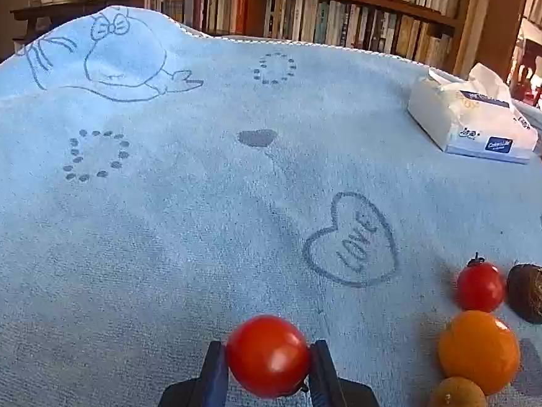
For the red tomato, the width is 2.5 centimeters.
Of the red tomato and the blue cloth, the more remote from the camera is the blue cloth.
